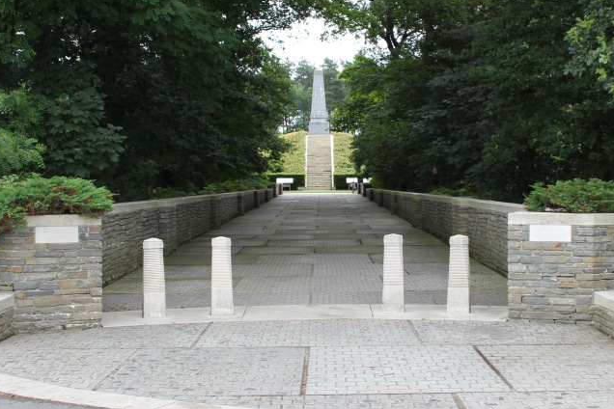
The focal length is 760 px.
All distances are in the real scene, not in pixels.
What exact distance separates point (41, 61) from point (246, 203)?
19.0m

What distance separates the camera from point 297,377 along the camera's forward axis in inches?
259

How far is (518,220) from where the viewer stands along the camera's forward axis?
333 inches

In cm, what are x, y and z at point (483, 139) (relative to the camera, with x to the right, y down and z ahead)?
(456, -169, 1940)

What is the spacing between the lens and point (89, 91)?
13.7m

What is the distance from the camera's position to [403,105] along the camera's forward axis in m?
25.2

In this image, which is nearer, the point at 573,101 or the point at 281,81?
the point at 573,101

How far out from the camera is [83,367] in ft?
23.2

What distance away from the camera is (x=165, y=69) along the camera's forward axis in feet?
62.0

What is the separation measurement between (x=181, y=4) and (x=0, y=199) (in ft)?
18.5

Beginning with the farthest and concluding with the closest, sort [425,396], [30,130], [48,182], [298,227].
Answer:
[298,227]
[30,130]
[48,182]
[425,396]

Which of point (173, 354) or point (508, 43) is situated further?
point (508, 43)

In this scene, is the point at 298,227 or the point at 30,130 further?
the point at 298,227

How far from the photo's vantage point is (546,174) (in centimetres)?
1750

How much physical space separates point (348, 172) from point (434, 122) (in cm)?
5710

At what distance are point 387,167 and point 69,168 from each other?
18.5 m

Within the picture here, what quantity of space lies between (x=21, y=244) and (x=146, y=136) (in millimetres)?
10192

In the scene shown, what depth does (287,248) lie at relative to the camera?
17.1 metres

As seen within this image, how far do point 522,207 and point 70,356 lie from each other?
6439 millimetres

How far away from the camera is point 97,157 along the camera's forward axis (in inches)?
532

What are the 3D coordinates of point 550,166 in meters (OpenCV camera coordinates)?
(5.65, -0.88, 17.28)

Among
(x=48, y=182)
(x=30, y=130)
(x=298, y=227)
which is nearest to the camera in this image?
(x=48, y=182)

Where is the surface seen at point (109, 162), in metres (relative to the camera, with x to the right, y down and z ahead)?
(-3.56, -0.77, 14.08)
